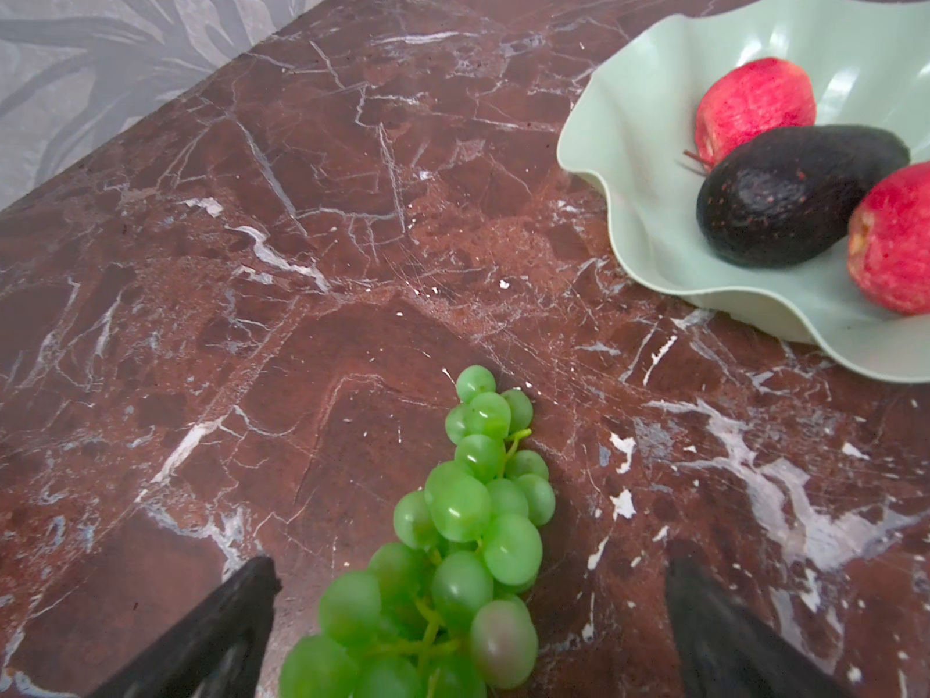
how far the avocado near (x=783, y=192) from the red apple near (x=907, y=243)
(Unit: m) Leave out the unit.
0.045
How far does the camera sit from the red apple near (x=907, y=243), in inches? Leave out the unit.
5.6
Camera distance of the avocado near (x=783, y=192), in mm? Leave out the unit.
169
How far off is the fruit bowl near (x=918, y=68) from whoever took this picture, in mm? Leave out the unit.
202
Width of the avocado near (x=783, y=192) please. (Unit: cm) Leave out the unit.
5.5
